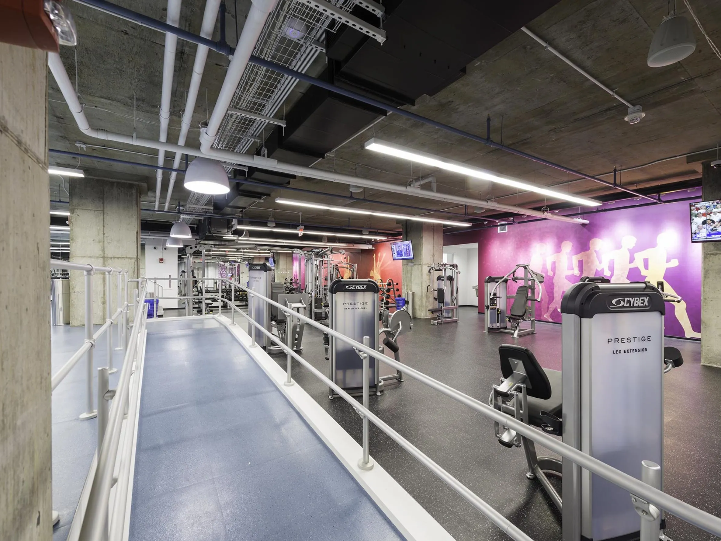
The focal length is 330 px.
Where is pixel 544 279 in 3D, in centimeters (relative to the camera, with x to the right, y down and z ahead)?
(536, 27, 979)

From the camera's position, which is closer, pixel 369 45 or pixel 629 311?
pixel 629 311

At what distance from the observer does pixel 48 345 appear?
0.83m

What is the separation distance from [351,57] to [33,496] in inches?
122

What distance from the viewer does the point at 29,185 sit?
0.74 m

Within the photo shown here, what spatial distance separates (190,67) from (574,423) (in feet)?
15.1

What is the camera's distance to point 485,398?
415 cm

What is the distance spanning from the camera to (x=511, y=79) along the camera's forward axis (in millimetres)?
3750

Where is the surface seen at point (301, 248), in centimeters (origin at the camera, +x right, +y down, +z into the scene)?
(-369, -135, 2019)

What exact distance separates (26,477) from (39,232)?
0.55 metres

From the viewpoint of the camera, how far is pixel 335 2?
2.48 metres

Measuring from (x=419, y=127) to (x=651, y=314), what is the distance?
3907 mm

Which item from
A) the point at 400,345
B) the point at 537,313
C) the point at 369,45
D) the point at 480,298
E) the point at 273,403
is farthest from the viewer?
the point at 480,298

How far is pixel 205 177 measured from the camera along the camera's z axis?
346 cm

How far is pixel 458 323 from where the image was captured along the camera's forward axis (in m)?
10.4

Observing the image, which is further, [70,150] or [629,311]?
[70,150]

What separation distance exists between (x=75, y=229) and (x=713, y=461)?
10465 millimetres

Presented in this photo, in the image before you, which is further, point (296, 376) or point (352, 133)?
point (296, 376)

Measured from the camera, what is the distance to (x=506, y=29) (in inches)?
94.3

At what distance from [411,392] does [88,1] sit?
4680mm

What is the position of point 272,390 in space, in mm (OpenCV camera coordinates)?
(-911, 1234, 3322)

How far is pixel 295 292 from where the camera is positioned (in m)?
11.0

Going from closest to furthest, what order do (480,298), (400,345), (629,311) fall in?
(629,311), (400,345), (480,298)
